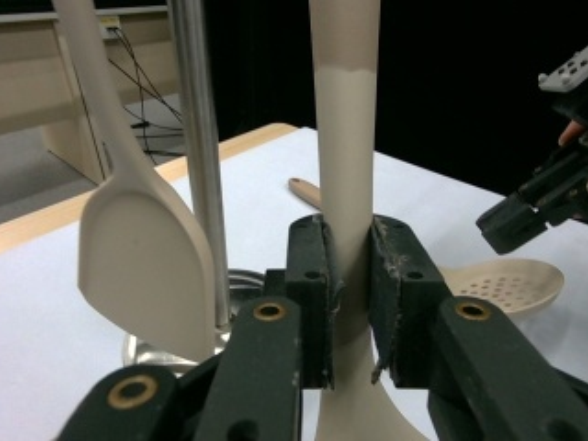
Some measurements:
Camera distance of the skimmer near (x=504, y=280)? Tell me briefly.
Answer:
In camera coordinates, the skimmer near (x=504, y=280) has a depth of 34.3 centimeters.
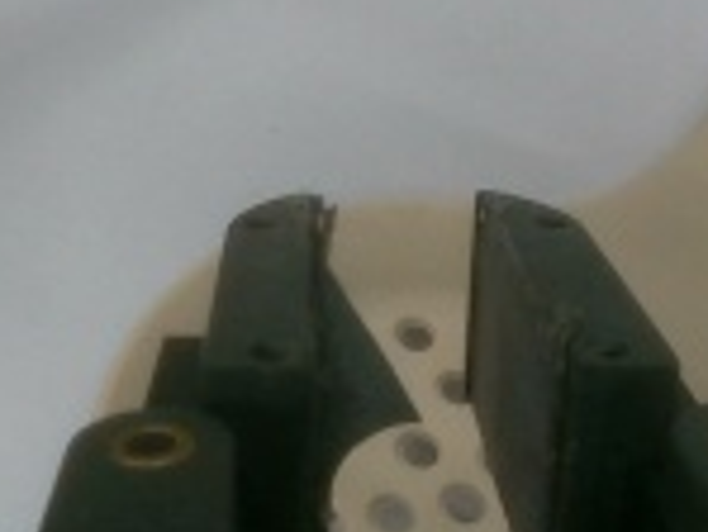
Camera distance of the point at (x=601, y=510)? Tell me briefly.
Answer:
In camera coordinates, the point at (x=601, y=510) has a depth of 7.8 centimeters.
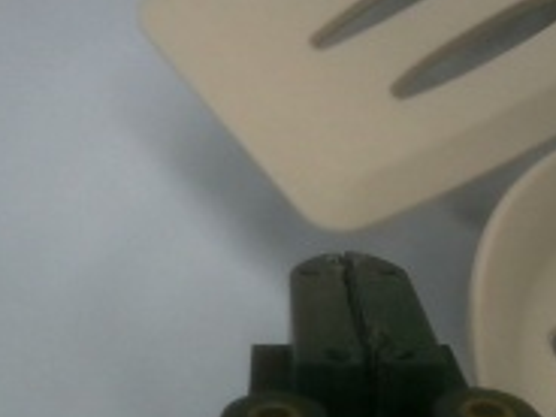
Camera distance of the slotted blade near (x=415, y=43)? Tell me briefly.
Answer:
In camera coordinates, the slotted blade near (x=415, y=43) has a depth of 13.5 centimeters.
